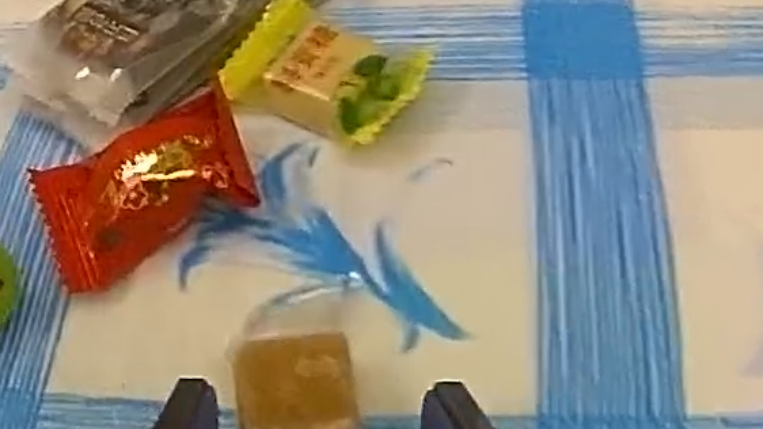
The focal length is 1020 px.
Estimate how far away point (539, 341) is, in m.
0.188
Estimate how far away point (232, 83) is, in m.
0.234
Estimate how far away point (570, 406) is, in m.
0.178
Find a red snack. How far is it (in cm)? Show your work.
Pixel: (125, 200)
Edge pixels: (49, 238), (242, 145)
Apparent span = sqrt((242 - 49)^2 + (238 - 145)^2) = 214 px
True span ≈ 4.5 cm
Depth = focal length * true span / apparent span = 1020 * 4.5 / 214 = 21.4 cm
